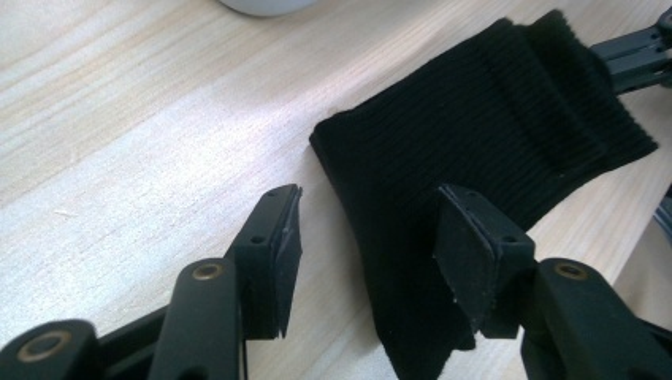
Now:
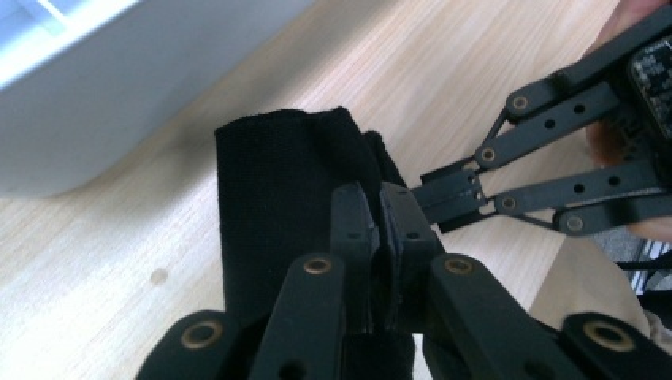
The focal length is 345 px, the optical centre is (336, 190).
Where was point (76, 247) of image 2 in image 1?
[269, 69]
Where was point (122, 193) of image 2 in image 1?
[310, 35]
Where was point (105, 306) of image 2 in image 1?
[287, 126]
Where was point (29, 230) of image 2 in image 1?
[232, 44]
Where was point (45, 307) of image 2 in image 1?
[238, 113]
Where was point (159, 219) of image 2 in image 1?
[338, 64]
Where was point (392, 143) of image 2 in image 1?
hidden
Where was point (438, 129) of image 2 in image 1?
hidden
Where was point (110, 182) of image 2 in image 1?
[300, 23]
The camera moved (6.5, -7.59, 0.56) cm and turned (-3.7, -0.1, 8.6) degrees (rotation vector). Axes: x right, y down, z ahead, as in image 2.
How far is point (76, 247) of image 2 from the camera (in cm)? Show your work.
Match in image 1: (269, 69)
Lens distortion: small
Without the rotation = (269, 69) rotated by (3.7, 0.1, -8.6) degrees = (249, 55)
Parallax in y = 55 − 247 = -192 px
Pixels from centre = 55 − 190 = -135 px
Depth = (focal length × move down − pixels from centre × move ahead) / parallax = (345 × (-7.59) − (-135) × 0.56) / (-192) = (-2618.55 − (-75.6)) / (-192) = -2542.95 / (-192) = 13.2 cm
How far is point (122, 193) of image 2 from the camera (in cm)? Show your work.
Match in image 1: (310, 35)
Lens distortion: small
Without the rotation = (310, 35) rotated by (3.7, 0.1, -8.6) degrees = (284, 13)
Parallax in y = 13 − 193 = -180 px
Pixels from centre = 13 − 190 = -177 px
Depth = (focal length × move down − pixels from centre × move ahead) / parallax = (345 × (-7.59) − (-177) × 0.56) / (-180) = (-2618.55 − (-99.12)) / (-180) = -2519.43 / (-180) = 14.0 cm
